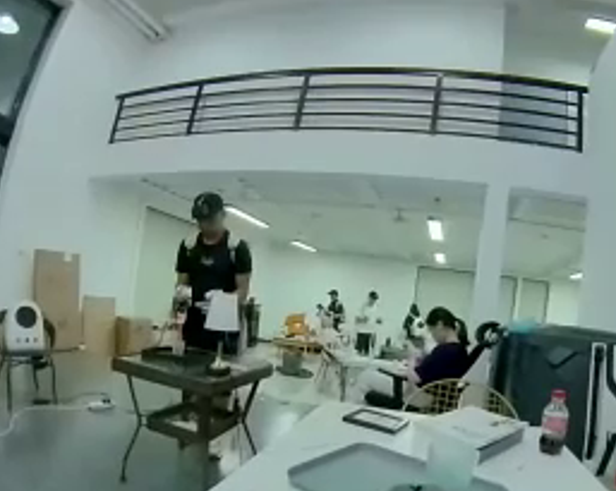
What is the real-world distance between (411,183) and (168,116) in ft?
11.247

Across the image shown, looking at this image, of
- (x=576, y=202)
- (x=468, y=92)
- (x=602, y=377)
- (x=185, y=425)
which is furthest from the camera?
(x=468, y=92)

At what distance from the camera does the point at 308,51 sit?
440.1 cm

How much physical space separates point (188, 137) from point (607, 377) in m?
4.872

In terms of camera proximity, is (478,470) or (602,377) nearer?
(478,470)

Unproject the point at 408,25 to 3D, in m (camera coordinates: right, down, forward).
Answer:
(1.055, -2.682, 4.002)

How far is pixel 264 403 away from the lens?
12.689ft

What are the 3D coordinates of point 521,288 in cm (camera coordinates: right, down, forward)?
(376.2, 69.4, 565.2)

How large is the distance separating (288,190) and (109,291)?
3206 mm

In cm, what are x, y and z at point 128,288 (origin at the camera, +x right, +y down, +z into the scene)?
(-291.1, 61.9, 584.2)

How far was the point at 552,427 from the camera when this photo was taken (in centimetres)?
63.6

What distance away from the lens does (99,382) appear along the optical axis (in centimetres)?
348.3

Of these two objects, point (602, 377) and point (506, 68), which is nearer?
point (602, 377)

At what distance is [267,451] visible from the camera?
67.1cm

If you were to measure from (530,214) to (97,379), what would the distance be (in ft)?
16.698

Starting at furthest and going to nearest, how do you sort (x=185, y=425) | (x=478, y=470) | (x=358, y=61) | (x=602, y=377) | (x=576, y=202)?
(x=358, y=61) > (x=576, y=202) > (x=185, y=425) > (x=602, y=377) > (x=478, y=470)

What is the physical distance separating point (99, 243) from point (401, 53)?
4.819m

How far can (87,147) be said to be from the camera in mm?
5094

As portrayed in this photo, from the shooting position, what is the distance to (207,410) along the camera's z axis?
158.9 cm

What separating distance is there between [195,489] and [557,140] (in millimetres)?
4087

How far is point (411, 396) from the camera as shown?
201.4cm

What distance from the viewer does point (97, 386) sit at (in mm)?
3322

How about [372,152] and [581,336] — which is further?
[372,152]
